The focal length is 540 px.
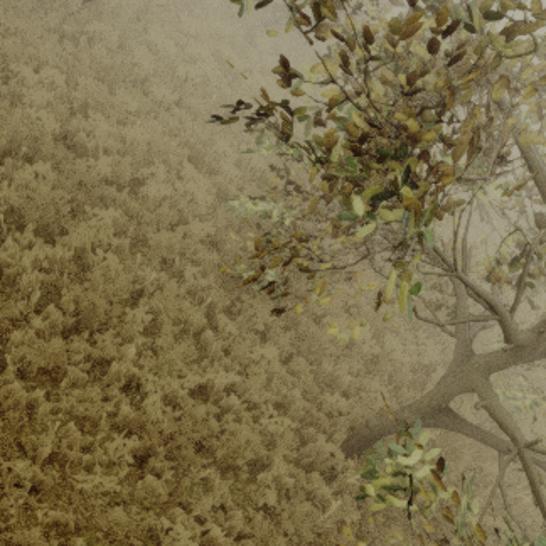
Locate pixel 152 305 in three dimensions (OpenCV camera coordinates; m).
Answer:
(-1.72, 0.50, 7.52)

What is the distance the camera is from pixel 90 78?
9968 millimetres

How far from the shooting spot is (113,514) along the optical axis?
4.74 metres

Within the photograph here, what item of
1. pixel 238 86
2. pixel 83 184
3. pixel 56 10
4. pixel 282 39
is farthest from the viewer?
pixel 282 39

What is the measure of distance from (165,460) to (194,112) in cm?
773

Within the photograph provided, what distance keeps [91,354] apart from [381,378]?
194 inches

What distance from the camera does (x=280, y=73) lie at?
333 cm

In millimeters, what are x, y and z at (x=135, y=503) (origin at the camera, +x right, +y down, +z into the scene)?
(-1538, 2565, 5560)

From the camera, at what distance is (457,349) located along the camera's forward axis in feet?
20.2

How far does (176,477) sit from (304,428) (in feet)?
7.24

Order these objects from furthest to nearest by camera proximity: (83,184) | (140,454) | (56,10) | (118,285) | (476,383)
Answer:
(56,10) > (83,184) > (118,285) > (140,454) > (476,383)

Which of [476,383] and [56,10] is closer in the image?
[476,383]

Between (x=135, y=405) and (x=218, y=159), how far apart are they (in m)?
5.59

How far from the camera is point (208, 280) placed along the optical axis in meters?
8.12

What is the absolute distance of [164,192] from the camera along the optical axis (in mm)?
8898

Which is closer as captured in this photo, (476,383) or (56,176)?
(476,383)

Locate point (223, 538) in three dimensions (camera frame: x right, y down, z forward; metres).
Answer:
(-0.55, 2.92, 5.49)

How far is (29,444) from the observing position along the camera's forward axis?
17.9ft

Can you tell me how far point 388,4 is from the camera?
17.5 metres

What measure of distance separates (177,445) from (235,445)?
0.70 meters

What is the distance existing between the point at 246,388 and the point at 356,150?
4.61 meters

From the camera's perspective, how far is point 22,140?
830cm
